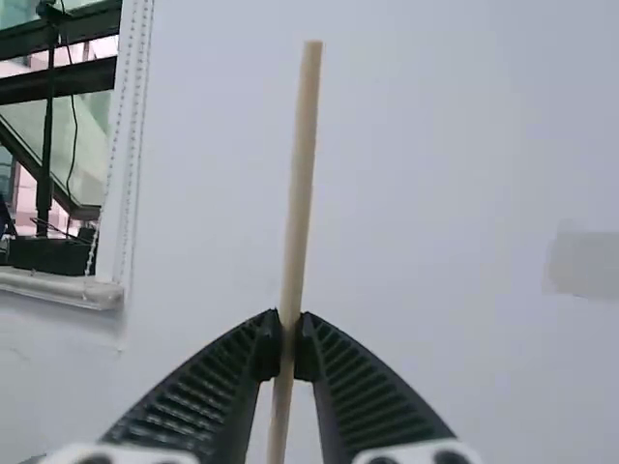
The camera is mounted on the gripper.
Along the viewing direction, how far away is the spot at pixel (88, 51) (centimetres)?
112.8 cm

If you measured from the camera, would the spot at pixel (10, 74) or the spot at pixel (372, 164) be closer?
the spot at pixel (372, 164)

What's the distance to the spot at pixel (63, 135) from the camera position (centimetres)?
112.7 cm

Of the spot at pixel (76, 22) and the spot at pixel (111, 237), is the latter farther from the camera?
no

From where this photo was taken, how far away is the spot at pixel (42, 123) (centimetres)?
121.5 cm

